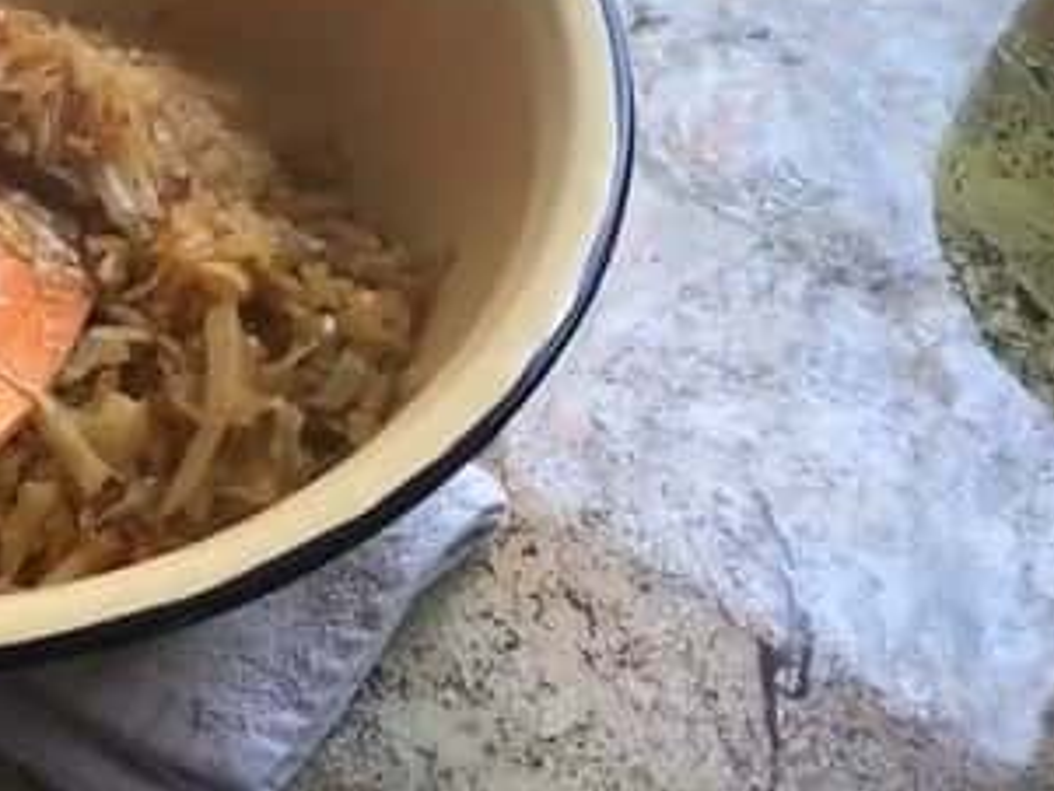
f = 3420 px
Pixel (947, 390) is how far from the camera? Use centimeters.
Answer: 76.8 cm
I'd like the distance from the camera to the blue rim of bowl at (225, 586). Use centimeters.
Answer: 61.5 cm
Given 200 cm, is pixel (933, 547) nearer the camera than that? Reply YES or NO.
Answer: YES
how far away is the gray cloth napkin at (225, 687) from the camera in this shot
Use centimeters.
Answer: 68.4 cm
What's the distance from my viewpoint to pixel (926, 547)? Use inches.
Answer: 29.0 in
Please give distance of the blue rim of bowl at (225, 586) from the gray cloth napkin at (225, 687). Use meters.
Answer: 0.074 m
